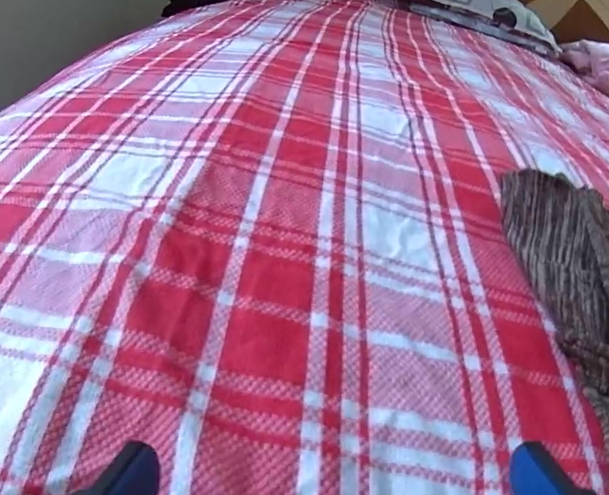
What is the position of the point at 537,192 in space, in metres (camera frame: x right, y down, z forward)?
(0.147, -0.041, 0.241)

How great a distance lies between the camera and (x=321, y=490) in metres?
0.115

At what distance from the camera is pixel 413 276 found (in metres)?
0.208

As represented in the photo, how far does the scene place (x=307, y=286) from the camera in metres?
0.187

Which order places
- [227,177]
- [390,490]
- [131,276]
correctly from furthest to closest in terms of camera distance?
[227,177]
[131,276]
[390,490]

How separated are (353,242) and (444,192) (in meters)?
0.099

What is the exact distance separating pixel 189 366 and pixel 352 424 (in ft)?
0.203

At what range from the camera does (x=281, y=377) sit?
0.484 ft

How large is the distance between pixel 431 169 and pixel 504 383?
7.08 inches

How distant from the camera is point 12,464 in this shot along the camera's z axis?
0.328 feet

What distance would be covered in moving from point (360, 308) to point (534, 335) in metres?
0.092

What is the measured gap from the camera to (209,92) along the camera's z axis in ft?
1.133

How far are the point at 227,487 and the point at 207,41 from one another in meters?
0.530

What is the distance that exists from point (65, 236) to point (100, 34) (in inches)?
62.13

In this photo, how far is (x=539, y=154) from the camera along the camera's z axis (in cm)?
35.7

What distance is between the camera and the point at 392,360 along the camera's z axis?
0.160 meters

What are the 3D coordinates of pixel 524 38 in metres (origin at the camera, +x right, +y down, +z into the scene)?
(0.656, -0.685, 1.077)

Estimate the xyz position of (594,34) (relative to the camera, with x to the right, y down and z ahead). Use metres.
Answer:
(1.096, -0.912, 1.229)

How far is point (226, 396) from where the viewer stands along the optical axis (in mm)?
138

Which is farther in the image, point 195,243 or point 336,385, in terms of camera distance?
point 195,243

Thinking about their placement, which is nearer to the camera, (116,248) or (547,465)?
(547,465)

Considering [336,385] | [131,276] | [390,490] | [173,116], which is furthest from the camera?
[173,116]
